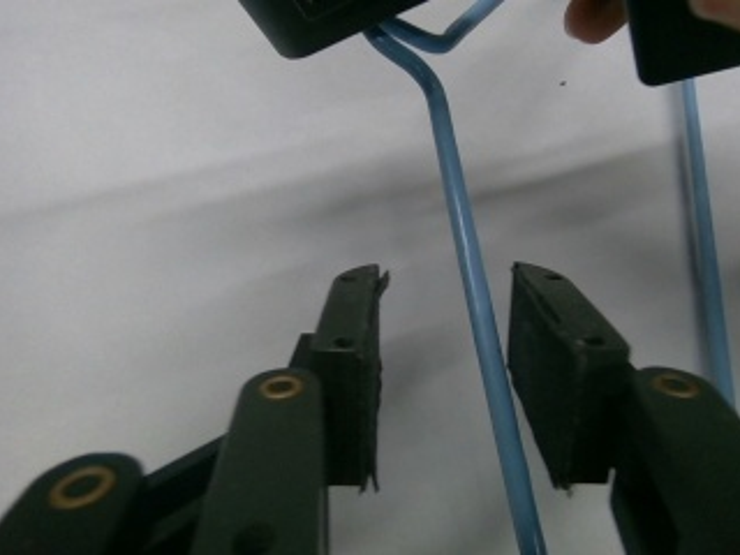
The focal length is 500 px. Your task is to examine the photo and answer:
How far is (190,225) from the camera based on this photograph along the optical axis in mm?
141

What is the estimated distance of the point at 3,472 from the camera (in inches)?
4.35

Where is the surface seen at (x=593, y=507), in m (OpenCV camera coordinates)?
(0.052, 0.053, 0.113)

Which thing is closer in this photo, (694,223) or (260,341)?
(260,341)

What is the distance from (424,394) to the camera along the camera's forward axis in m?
0.123

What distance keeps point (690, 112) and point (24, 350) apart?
0.218 metres

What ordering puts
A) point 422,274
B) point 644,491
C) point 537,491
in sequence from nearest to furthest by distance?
point 644,491
point 537,491
point 422,274

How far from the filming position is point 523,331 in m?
0.087

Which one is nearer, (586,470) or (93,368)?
(586,470)

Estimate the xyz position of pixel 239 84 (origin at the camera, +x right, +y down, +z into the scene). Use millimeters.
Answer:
(-42, -63, 166)

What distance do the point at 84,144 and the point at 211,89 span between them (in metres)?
0.042

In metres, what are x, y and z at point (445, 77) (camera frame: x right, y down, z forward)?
(0.026, -0.070, 0.174)

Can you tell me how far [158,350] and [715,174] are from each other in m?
0.180

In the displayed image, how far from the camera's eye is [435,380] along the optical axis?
0.125 m

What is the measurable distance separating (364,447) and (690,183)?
15.1 cm

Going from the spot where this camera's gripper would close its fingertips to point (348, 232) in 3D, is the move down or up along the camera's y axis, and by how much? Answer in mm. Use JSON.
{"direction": "up", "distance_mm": 20}

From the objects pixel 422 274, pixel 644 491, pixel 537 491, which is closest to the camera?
pixel 644 491

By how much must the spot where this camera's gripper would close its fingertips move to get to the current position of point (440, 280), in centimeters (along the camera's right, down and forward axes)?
(0.5, -0.7, 2.5)

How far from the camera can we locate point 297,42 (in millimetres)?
97

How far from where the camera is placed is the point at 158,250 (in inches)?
5.38

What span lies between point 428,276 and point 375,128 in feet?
0.180

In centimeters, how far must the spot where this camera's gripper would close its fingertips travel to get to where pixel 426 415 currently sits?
2.7

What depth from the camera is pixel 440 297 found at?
136 mm

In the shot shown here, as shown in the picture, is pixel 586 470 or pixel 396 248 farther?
pixel 396 248

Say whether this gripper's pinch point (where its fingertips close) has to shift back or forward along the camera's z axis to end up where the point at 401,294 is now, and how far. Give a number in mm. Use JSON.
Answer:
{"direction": "forward", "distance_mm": 22}

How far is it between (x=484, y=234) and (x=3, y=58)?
161 millimetres

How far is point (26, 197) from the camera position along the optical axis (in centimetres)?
14.2
